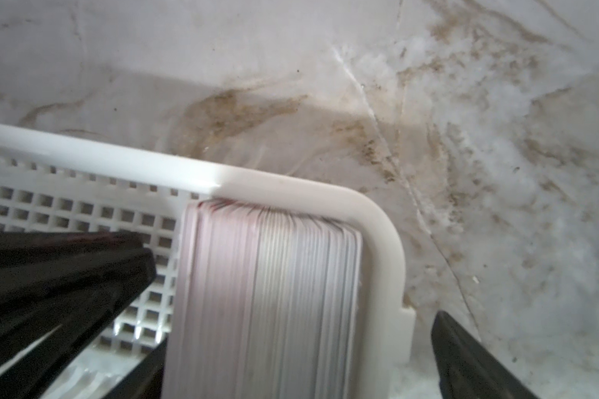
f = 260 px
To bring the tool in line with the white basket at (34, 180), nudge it left.
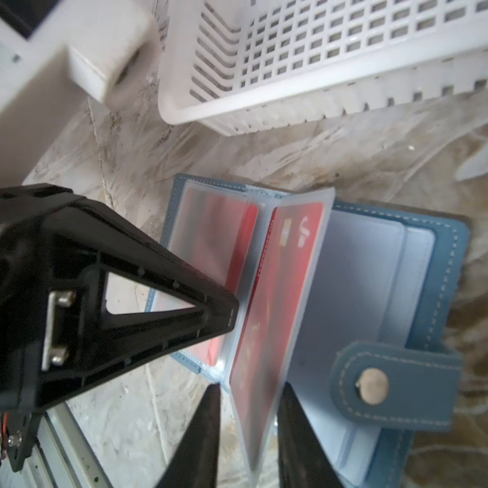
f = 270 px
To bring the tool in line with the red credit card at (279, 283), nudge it right.
